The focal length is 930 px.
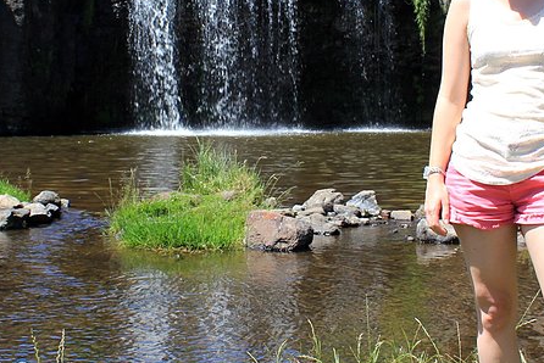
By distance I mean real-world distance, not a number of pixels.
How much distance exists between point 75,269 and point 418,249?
3.27 meters

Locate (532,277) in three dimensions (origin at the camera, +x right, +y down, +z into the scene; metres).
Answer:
(2.14, 0.78, 7.80)

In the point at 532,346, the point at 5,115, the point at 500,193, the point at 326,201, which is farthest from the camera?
the point at 5,115

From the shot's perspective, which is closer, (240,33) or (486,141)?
(486,141)

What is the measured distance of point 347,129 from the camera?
86.6 ft

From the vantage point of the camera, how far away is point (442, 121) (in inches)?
136

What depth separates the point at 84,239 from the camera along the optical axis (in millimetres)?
9584

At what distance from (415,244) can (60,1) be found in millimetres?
19374

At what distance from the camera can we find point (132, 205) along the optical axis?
10.1 meters

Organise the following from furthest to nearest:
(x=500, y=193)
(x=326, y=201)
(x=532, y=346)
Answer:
(x=326, y=201), (x=532, y=346), (x=500, y=193)

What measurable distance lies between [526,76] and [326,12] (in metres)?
24.0

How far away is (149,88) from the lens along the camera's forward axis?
26.6 meters

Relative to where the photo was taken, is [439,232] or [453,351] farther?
[453,351]

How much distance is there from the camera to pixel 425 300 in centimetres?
711

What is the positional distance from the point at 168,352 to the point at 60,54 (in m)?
22.1

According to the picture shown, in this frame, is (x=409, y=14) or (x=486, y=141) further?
(x=409, y=14)

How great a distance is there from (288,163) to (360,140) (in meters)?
5.41

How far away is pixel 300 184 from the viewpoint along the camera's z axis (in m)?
13.6

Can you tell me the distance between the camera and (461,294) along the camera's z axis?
287 inches

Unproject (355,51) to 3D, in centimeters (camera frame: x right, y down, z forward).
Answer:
(246, -384, 2736)

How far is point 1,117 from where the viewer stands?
2548 cm

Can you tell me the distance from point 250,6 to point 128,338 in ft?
67.9

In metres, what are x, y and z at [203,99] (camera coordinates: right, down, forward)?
(-1.98, -2.37, 26.64)
